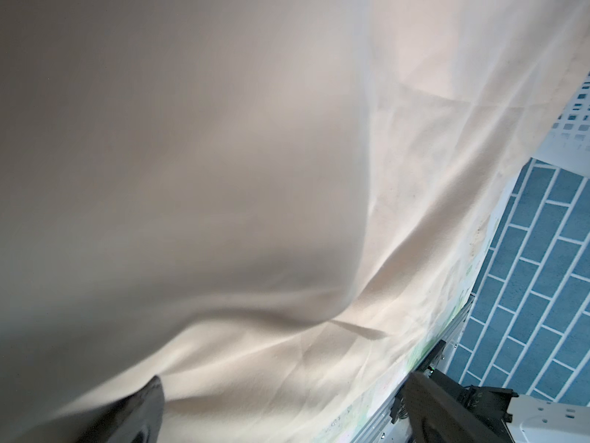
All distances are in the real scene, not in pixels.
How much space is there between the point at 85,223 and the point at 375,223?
0.13 metres

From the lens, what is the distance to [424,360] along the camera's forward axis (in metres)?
0.48

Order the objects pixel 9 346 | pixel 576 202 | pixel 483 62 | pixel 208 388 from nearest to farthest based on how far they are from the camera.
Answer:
pixel 9 346
pixel 208 388
pixel 483 62
pixel 576 202

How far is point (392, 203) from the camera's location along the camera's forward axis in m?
0.15

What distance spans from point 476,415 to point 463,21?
489 millimetres

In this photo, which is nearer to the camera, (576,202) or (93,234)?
(93,234)

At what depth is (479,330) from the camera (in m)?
0.67

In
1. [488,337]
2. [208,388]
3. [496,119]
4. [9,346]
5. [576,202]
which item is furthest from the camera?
[488,337]

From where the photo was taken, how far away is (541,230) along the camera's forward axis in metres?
0.57

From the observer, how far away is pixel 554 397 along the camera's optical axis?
578mm

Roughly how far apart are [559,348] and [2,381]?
87.0 cm

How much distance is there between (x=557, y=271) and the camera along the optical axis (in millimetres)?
558

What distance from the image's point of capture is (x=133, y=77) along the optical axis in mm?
63

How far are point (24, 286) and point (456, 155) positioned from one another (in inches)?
8.87

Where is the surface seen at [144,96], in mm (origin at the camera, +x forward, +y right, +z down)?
(66, -40, -30)

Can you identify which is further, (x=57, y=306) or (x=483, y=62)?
(x=483, y=62)

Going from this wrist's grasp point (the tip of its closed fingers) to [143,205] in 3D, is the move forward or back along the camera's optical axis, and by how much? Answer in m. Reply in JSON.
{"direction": "back", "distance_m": 0.018}

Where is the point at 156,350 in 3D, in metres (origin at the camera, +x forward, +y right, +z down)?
(0.086, -0.051, 0.044)

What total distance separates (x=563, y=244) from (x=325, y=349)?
668 mm

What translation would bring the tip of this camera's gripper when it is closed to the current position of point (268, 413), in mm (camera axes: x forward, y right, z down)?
(52, -11, 51)

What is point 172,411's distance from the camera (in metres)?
0.10

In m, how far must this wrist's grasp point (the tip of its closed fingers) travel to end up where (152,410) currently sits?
0.04

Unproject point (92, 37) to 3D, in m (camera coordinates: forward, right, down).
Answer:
(0.057, -0.045, -0.038)

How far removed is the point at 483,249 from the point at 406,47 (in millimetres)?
604

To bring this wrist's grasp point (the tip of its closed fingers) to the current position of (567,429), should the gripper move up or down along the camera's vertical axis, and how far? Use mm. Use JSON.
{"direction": "down", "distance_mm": 192}

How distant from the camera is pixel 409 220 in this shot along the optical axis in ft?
0.59

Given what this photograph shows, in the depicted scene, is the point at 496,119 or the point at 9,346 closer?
the point at 9,346
